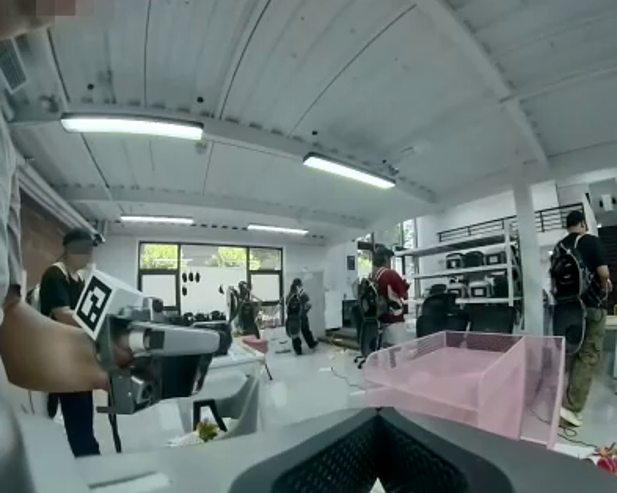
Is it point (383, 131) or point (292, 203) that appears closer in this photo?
point (383, 131)

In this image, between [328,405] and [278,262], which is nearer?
[328,405]

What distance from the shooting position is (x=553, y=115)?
1474mm

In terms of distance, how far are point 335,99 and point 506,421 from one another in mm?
2469

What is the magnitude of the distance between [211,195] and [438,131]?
11.593 ft

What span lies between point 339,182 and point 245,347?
9.087 feet

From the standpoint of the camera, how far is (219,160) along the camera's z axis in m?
3.138

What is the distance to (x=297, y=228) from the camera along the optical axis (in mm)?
5321

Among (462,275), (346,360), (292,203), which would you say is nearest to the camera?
(462,275)

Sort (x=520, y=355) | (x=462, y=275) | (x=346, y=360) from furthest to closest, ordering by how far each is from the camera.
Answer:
(x=346, y=360)
(x=462, y=275)
(x=520, y=355)

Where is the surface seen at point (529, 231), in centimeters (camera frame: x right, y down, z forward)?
(280.3, -34.4, 225.3)

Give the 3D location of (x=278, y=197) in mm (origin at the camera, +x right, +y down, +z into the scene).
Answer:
(-521, -849, 4280)

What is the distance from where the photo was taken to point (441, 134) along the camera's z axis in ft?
7.521

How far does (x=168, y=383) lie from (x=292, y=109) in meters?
2.469

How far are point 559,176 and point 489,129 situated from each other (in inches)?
50.29

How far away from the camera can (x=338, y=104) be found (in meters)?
2.133

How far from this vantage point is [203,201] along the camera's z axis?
4120 mm

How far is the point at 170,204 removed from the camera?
13.385 ft

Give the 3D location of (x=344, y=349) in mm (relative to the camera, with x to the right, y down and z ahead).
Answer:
(691, 2164, 4686)

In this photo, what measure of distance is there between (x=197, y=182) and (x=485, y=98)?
377.7 centimetres

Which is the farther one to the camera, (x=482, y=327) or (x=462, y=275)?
(x=462, y=275)

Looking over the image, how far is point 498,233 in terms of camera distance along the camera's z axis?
2.251 metres

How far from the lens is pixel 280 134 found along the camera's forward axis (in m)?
2.627
